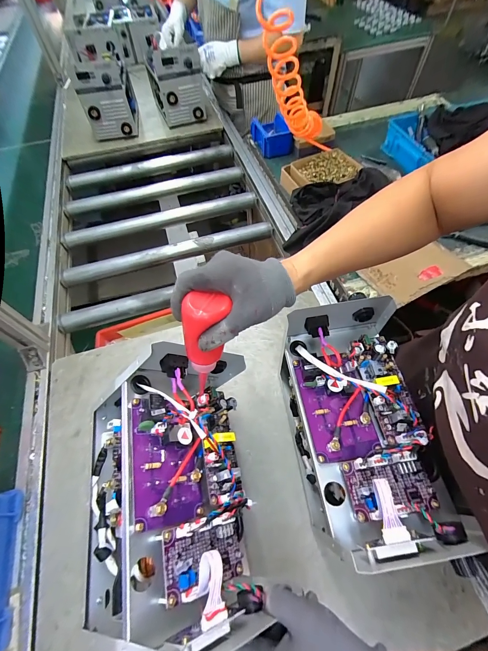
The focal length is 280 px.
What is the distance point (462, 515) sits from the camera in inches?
12.66

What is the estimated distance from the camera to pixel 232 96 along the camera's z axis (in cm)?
106.9

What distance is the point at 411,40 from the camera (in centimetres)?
172.1

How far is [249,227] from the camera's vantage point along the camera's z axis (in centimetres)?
80.4

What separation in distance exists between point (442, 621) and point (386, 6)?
2866mm

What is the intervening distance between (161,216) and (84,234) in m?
0.233

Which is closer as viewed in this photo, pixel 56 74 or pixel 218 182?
pixel 218 182

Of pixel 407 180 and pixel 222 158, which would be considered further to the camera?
pixel 222 158

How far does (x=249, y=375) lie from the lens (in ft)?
1.861

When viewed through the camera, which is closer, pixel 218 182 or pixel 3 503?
pixel 3 503

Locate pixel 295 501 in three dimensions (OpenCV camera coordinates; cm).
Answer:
(8.3, 28.4, 45.7)

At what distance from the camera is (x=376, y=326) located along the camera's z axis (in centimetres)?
44.6

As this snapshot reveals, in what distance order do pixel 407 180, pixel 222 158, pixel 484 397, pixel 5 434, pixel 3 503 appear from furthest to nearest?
pixel 222 158, pixel 5 434, pixel 3 503, pixel 407 180, pixel 484 397

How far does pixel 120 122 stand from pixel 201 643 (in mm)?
1330

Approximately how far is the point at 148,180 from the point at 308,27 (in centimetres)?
141.0

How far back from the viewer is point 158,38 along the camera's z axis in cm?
102.7

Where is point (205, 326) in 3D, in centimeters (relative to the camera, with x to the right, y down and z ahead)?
(-3.6, 0.1, 26.9)

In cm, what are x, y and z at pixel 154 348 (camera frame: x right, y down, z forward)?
(-10.7, 2.8, 33.7)

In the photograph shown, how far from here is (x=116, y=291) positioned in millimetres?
1493

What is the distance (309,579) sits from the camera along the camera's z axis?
1.367 ft

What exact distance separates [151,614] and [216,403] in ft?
0.729

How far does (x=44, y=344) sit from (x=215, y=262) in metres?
0.538

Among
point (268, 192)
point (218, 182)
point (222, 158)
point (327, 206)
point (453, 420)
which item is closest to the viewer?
point (453, 420)
